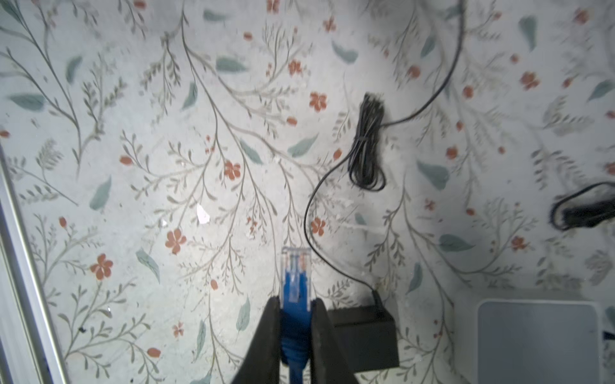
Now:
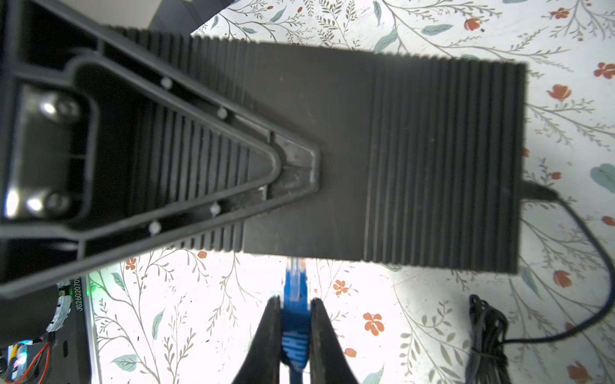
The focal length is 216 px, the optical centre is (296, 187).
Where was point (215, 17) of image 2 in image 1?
out of view
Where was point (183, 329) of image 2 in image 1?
[110, 79]
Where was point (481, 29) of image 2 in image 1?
out of view
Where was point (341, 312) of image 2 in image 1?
[291, 88]
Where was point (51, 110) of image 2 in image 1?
out of view
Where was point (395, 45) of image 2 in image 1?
out of view
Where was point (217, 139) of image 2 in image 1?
out of view
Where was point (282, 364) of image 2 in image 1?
on the gripper
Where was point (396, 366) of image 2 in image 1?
[328, 136]
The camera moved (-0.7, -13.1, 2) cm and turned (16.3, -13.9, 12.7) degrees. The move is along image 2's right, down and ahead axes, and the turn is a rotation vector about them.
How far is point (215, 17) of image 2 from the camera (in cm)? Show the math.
Match in image 1: out of view, so can't triangulate
Estimated depth ≈ 35.4 cm
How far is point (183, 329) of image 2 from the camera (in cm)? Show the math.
Match in image 1: (110, 79)
Lens distortion: small, but non-square pixels can throw off triangulation
Estimated depth ≈ 21.8 cm
